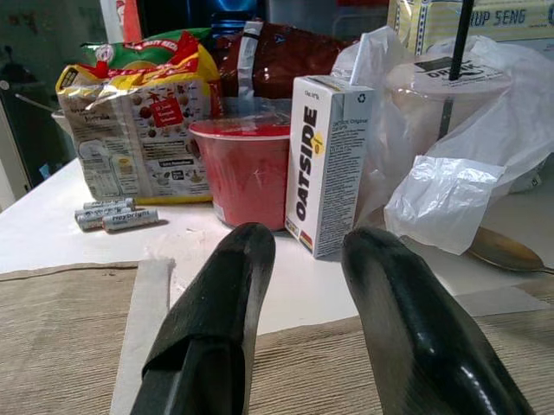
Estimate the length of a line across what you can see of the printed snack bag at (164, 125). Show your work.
Actual span ≈ 15.4 cm
Opposite edges: (76, 150), (221, 110)
Span in pixels = √((221 − 76)² + (150 − 110)²) = 150 px
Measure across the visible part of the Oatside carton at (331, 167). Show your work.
Actual span ≈ 5.5 cm
Opposite edges: (289, 163), (361, 171)
Span in pixels = √((361 − 289)² + (171 − 163)²) = 72 px
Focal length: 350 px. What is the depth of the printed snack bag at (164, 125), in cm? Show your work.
Distance = focal length × actual span / span in pixels = 350 × 15.4 / 150 = 35.9 cm
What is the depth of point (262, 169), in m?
0.275
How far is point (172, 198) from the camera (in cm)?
36.9
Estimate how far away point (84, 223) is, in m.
0.319
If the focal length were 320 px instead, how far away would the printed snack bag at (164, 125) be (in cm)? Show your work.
Distance = focal length × actual span / span in pixels = 320 × 15.4 / 150 = 32.9 cm
